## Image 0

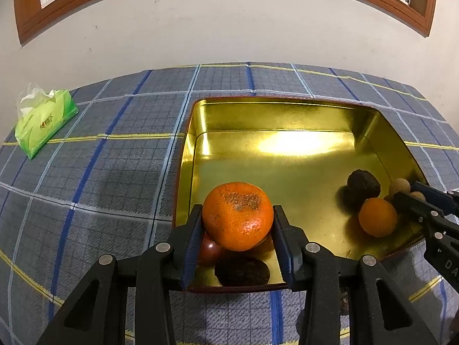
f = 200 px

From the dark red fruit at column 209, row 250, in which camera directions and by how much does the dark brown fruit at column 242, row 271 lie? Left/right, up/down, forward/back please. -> Right: 0.9 inches, down: 0.3 inches, back: 0.6 inches.
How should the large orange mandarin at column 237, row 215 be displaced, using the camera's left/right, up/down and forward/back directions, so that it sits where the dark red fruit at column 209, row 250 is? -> Left: 0.7 inches, down: 1.3 inches, forward: 1.0 inches.
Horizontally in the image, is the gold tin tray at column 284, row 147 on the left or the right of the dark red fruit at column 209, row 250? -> Right.
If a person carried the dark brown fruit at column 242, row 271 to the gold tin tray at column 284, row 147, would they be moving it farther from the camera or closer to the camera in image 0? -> Farther.
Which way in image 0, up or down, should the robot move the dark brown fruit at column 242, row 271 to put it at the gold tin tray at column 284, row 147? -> Up.
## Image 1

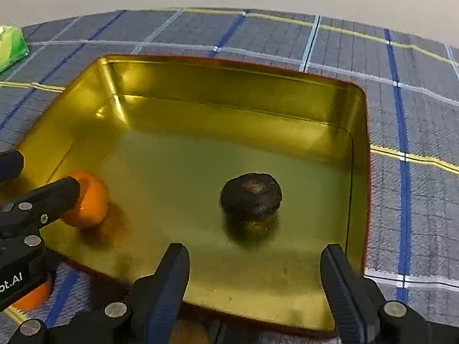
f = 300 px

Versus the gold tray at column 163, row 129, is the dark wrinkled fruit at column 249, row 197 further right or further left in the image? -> Right.
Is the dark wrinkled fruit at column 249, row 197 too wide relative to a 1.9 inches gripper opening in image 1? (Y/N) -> N.
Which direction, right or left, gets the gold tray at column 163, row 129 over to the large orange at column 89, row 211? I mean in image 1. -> Left.
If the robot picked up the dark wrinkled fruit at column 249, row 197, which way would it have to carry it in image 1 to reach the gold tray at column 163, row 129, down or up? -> Up.
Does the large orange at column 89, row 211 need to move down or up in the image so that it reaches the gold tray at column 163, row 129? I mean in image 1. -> Up.
